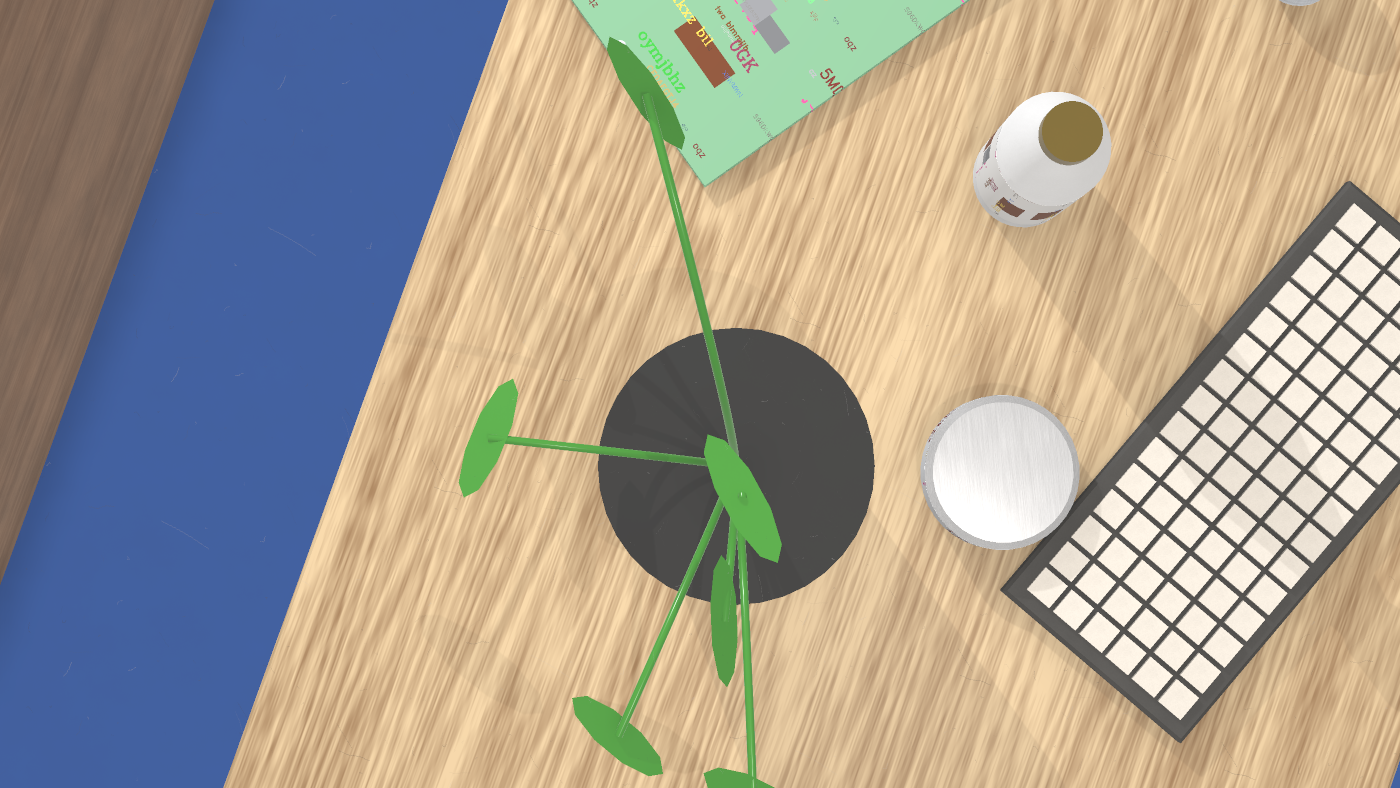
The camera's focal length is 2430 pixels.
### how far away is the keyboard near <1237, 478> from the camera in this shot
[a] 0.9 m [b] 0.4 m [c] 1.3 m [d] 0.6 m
c

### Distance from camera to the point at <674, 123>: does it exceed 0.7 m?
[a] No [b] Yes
b

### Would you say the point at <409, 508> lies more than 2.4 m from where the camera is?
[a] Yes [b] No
b

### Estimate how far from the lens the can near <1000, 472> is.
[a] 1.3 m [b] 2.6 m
a

